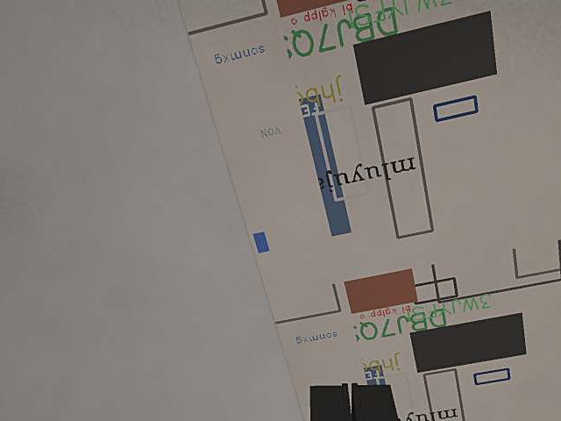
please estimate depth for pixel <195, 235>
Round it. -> Somewhere near 0.22 metres.
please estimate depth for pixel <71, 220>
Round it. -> Somewhere near 0.23 metres.
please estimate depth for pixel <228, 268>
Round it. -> Somewhere near 0.23 metres.
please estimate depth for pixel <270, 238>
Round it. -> Somewhere near 0.22 metres.
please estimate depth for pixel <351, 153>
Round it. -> Somewhere near 0.21 metres.
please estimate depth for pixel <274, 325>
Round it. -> Somewhere near 0.24 metres.
